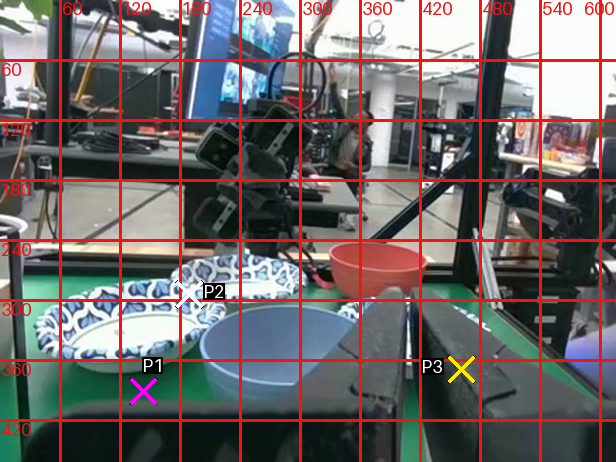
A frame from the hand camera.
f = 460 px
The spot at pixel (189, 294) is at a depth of 61 centimeters.
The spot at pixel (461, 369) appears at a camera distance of 6 centimeters.
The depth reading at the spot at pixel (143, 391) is 45 centimeters.
